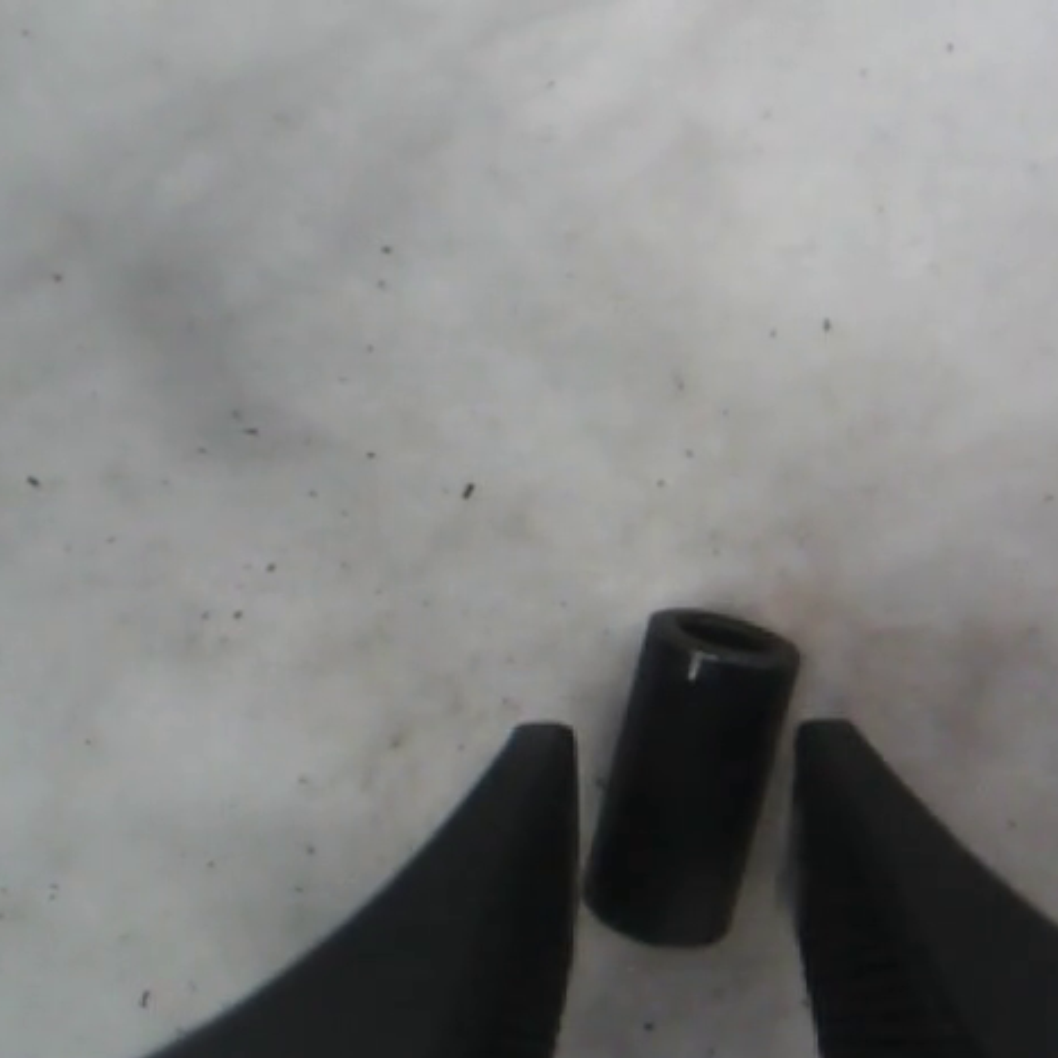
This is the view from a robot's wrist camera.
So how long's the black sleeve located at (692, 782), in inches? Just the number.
1.4
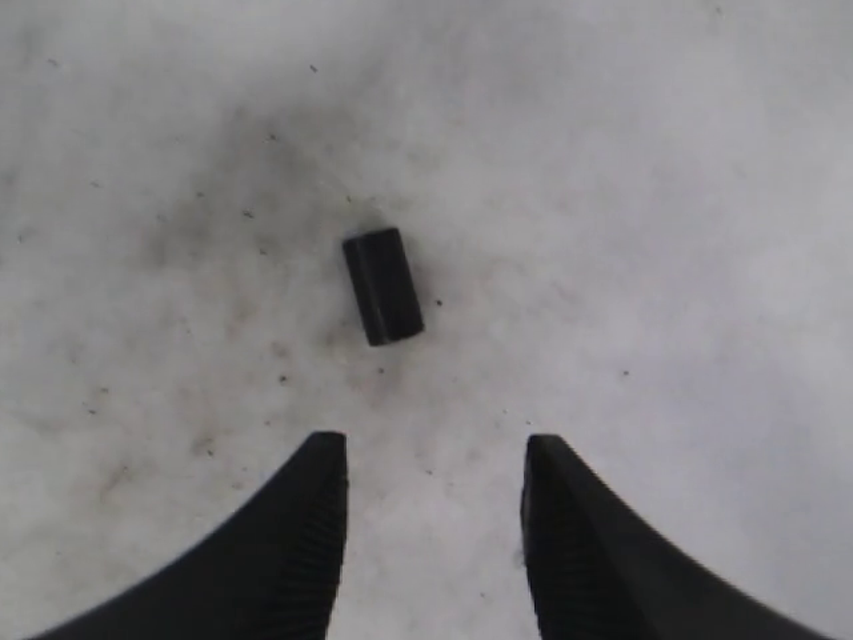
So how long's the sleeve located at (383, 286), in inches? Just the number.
1.3
